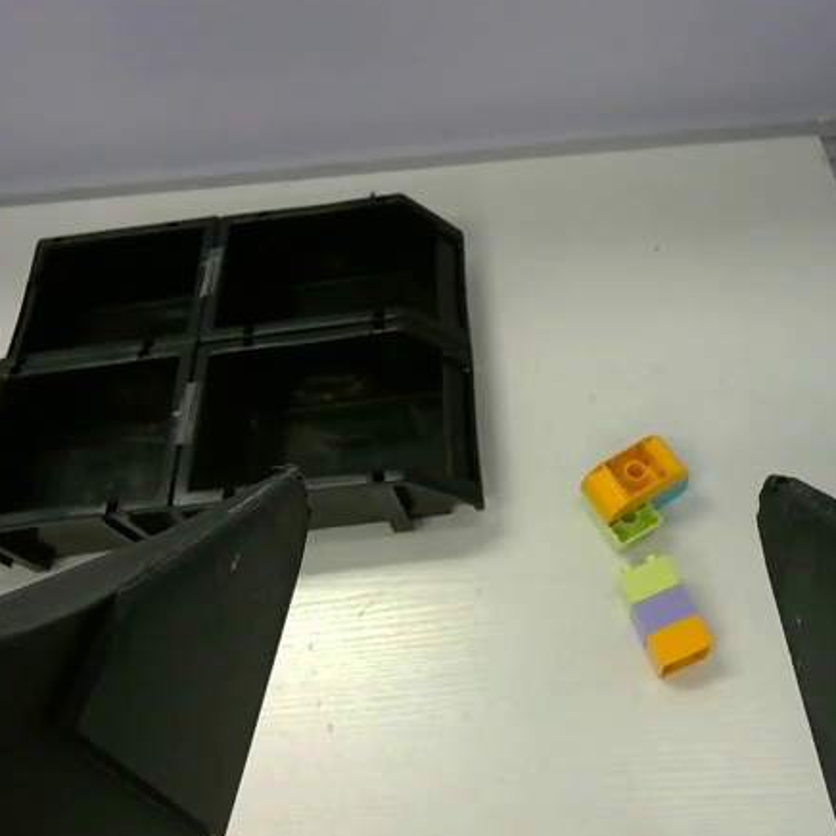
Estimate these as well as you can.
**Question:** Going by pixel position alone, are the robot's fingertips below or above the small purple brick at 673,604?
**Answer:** The robot's fingertips appear above the small purple brick at 673,604 in the picture.

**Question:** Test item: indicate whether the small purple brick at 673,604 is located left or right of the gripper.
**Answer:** Right, judging by the image.

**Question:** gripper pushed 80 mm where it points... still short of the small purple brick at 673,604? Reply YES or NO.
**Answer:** YES

